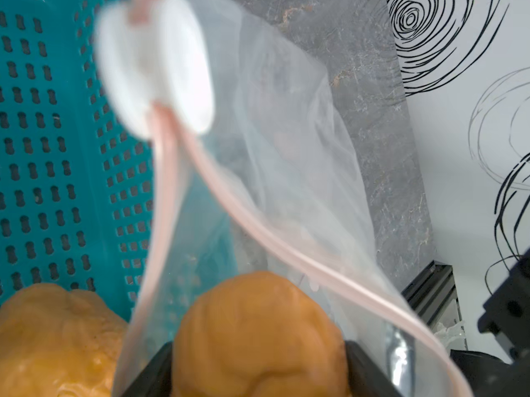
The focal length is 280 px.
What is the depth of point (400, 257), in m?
0.487
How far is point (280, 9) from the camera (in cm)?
35.3
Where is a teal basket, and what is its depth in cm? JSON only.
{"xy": [7, 195], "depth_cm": 16.7}
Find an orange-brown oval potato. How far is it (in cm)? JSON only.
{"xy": [259, 356], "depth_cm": 7.4}
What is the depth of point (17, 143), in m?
0.172
